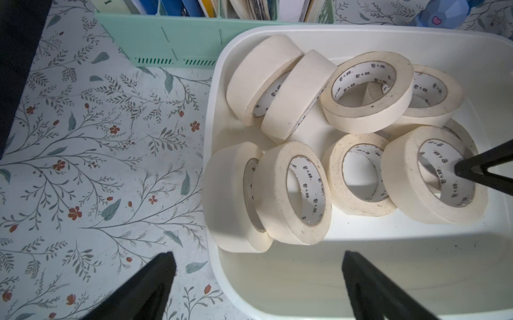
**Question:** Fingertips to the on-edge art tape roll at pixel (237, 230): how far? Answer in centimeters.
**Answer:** about 6.8 centimeters

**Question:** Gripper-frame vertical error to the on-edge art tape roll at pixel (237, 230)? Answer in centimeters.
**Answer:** down by 3.8 centimeters

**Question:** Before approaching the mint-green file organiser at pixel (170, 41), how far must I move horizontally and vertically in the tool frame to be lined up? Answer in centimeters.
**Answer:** left by 12.9 centimeters, up by 11.4 centimeters

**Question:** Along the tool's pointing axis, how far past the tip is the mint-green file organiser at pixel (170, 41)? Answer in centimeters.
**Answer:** about 25.2 centimeters

